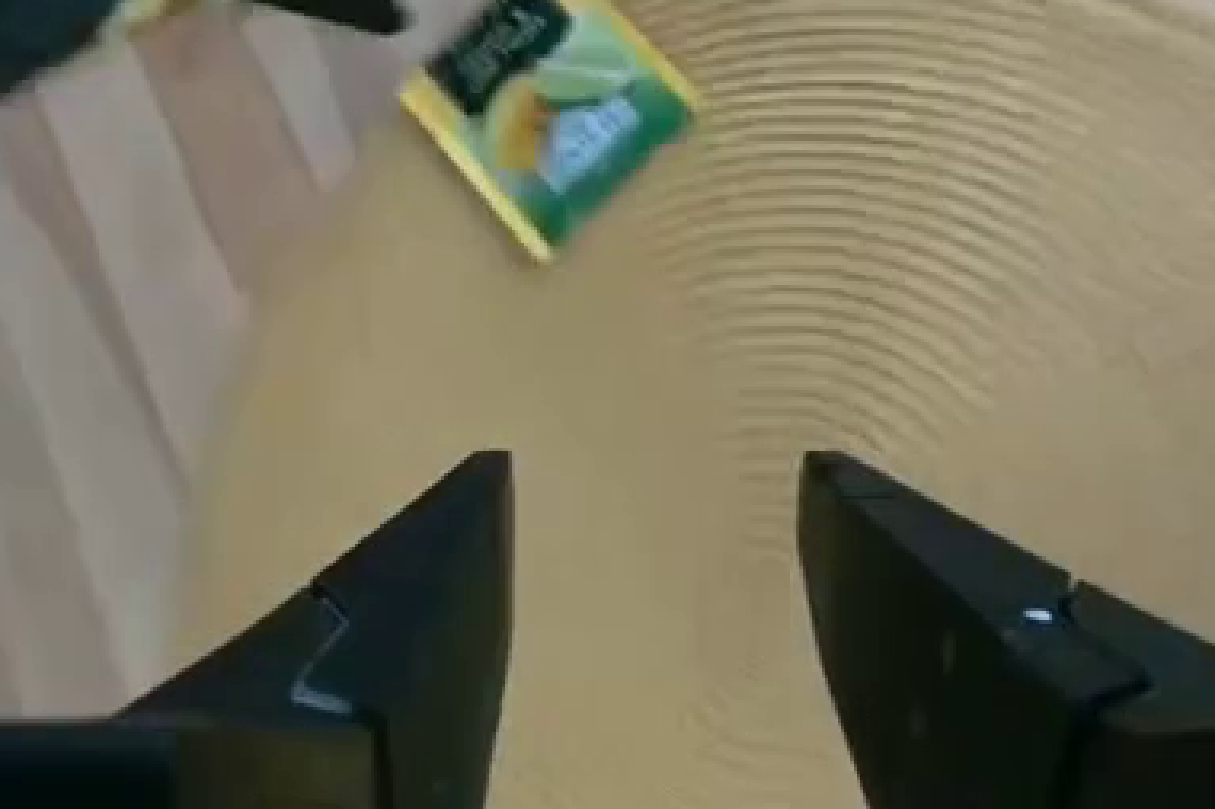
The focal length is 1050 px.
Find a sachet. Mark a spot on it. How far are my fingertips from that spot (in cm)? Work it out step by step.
Where the fingertips would meet: pixel (678, 510), depth: about 10.9 cm
Sachet: pixel (548, 107), depth: about 30.6 cm
Forward = object depth - fingertip depth = 30.6 - 10.9 = 19.7 cm
Right of the fingertips: about -1.9 cm
Down from the fingertips: about -8.4 cm
Distance = sqrt(forward^2 + right^2 + down^2) = sqrt(19.7^2 + (-1.9)^2 + (-8.4)^2) = 21.5 cm
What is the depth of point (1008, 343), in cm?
24.9
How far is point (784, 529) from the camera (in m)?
0.260
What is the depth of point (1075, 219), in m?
0.248
